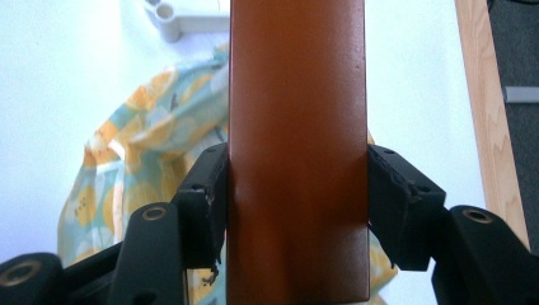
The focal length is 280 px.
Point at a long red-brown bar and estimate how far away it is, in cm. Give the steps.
Position in the image: (298, 217)
Endpoints: (230, 151), (365, 151)
Apparent size = 365 - 230 = 135 px
Actual size ≈ 4.0 cm
Depth = focal length * actual size / apparent size = 280 * 4.0 / 135 = 8.3 cm
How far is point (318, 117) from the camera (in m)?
0.08
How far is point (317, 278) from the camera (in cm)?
7.8
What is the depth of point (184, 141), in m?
0.21
